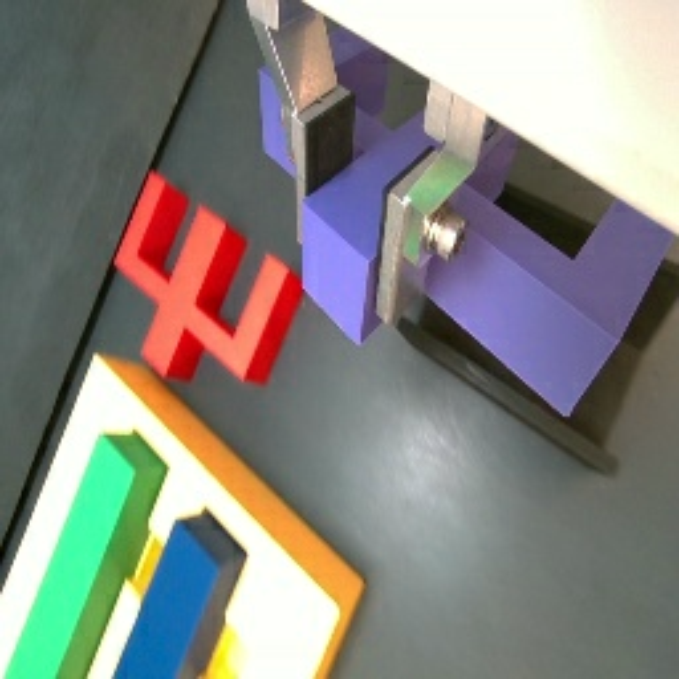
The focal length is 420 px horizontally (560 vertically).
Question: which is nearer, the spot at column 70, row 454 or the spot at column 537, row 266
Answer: the spot at column 537, row 266

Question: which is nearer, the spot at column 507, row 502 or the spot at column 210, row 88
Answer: the spot at column 507, row 502

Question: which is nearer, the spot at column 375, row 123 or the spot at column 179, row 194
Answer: the spot at column 375, row 123

